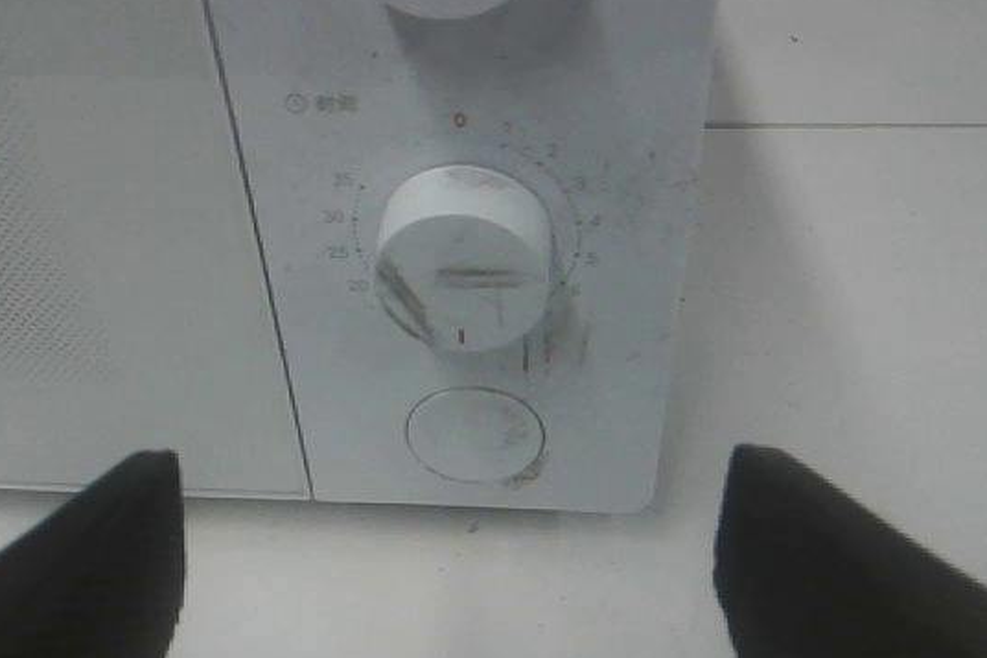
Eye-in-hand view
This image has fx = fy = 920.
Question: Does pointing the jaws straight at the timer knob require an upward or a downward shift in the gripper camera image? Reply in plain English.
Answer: Up from the camera's view.

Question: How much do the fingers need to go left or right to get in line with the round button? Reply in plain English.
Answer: Approximately 0.9cm right.

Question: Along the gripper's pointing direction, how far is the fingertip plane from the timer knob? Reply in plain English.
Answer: 6.8cm in the pointing direction.

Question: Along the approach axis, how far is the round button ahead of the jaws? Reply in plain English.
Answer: About 10.2cm.

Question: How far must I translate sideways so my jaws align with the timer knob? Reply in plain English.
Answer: Just about 0.4cm right.

